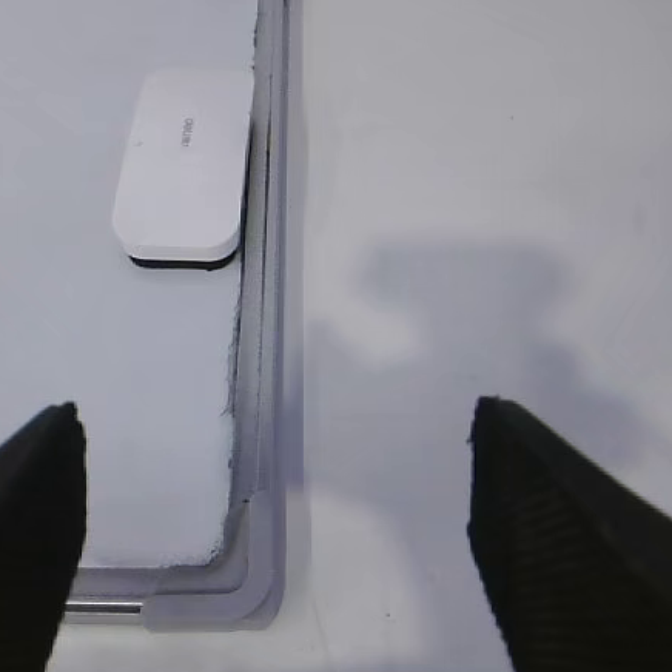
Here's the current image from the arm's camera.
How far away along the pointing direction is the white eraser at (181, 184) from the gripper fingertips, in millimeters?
263
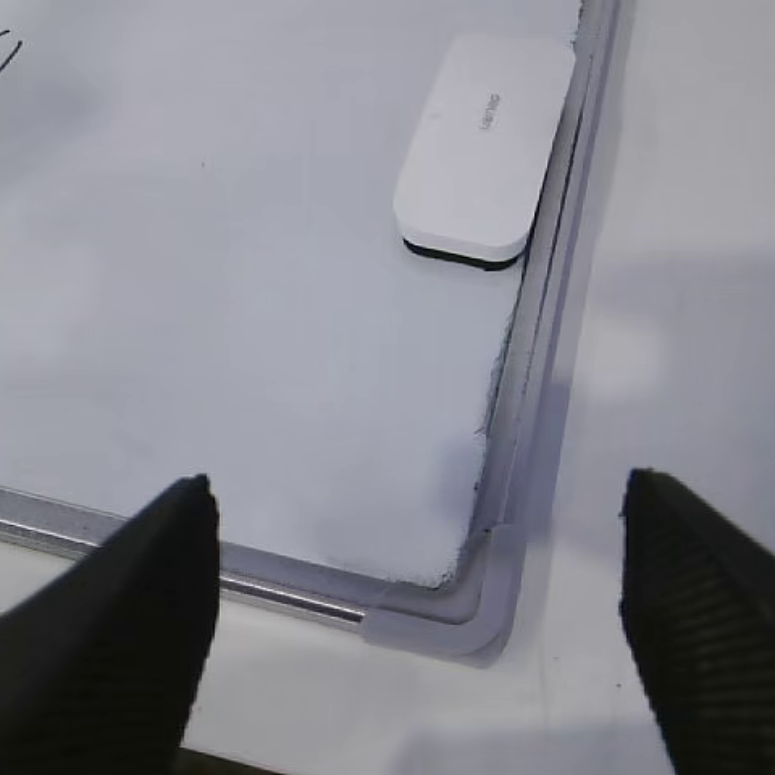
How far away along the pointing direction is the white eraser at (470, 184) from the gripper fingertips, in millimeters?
248
